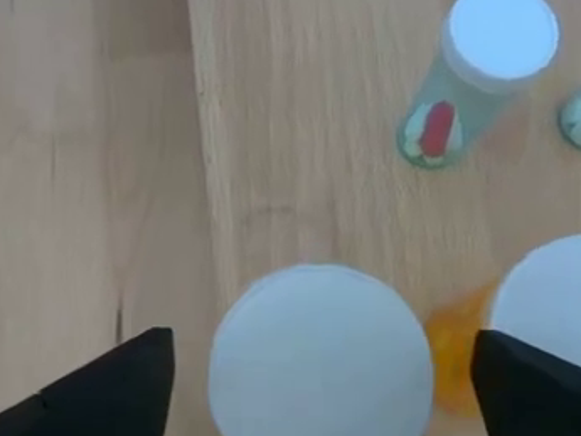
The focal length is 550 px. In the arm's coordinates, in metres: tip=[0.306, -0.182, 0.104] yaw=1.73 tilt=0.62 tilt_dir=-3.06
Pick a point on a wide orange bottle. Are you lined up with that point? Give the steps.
Wide orange bottle: pixel (319, 377)
Going straight down, the gripper lands at: (323, 363)
Gap right in the picture ≈ -0.001 m
Gap up in the picture ≈ -0.003 m
Picture right, in the arm's axes = (cos(yaw), sin(yaw)) = (cos(1.73), sin(1.73)) = (-0.159, 0.987)
Picture up, in the arm's axes = (-sin(yaw), cos(yaw)) = (-0.987, -0.159)
Move = gap right × picture right + gap up × picture up = -0.001 × (-0.159, 0.987) + (-0.003) × (-0.987, -0.159) = (0.003, -0.001) m
New position = tip + move = (0.306, -0.182) + (0.003, -0.001) = (0.309, -0.183) m
Length of the move = √(0.003² + (-0.001)²) = 0.003 m
Lined up (within 0.02 m)? 0.003 < 0.02, so yes
